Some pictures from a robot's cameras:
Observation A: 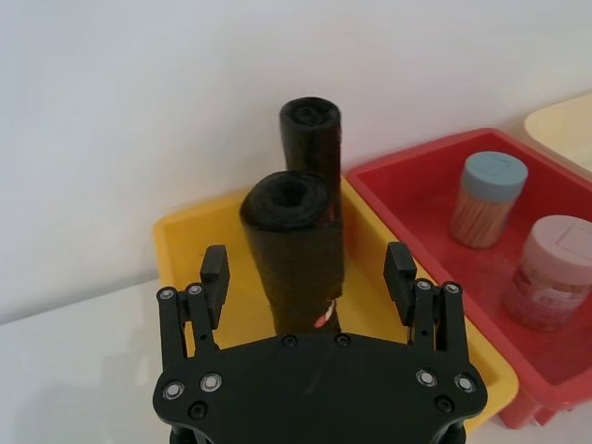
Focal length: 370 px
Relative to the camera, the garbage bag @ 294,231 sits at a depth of 17.1 cm.
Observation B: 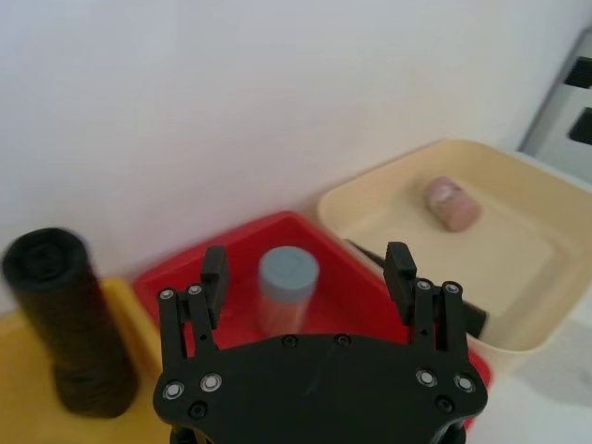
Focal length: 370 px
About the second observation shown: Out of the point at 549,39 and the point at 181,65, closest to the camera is the point at 181,65.
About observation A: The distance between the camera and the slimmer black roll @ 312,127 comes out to 24.1 cm.
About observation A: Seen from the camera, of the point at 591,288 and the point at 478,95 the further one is the point at 478,95.
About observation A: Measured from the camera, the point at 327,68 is 31.1 cm away.
